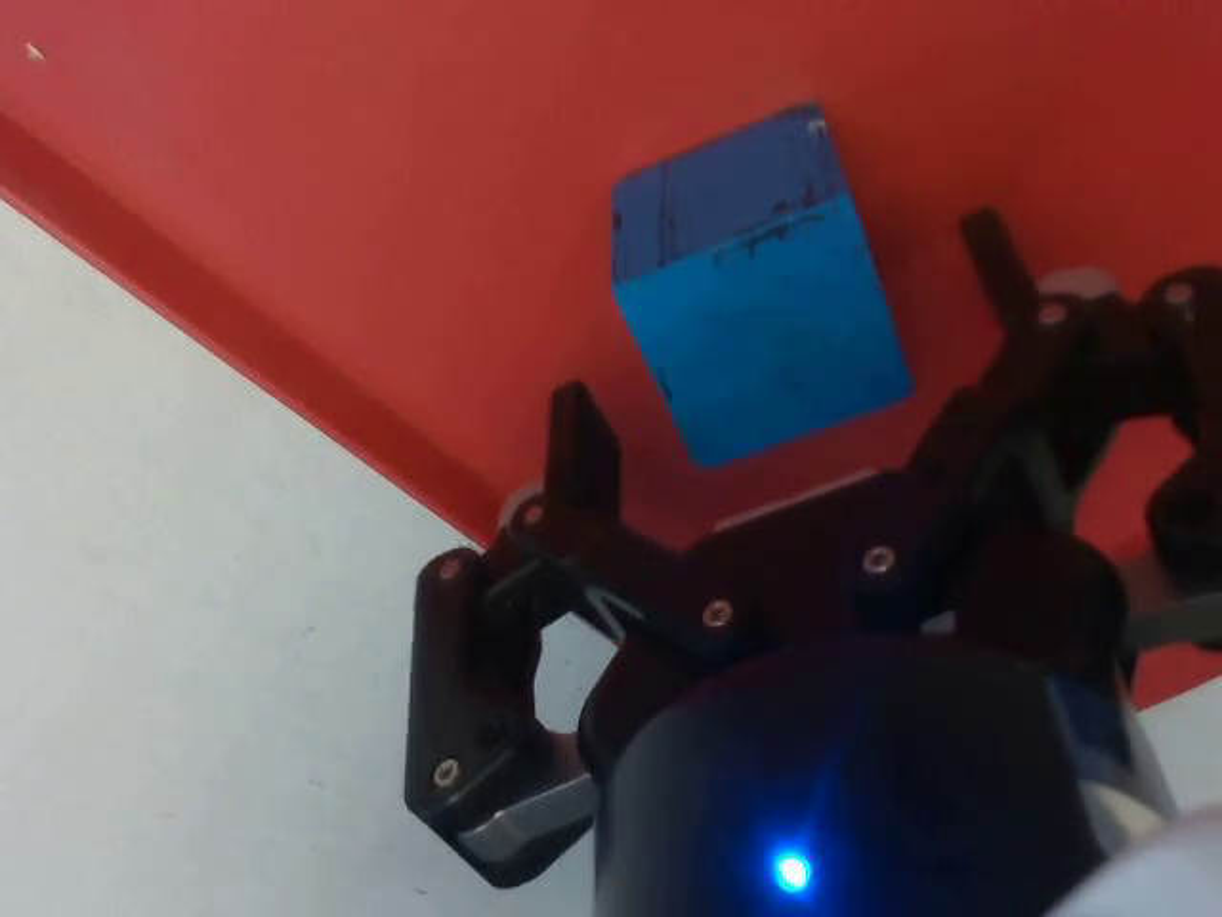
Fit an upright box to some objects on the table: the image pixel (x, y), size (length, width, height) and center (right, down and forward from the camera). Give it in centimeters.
blue cube: [749, 287]; [5.0, 4.8, 5.3]; [3.2, -4.0, 25.4] cm

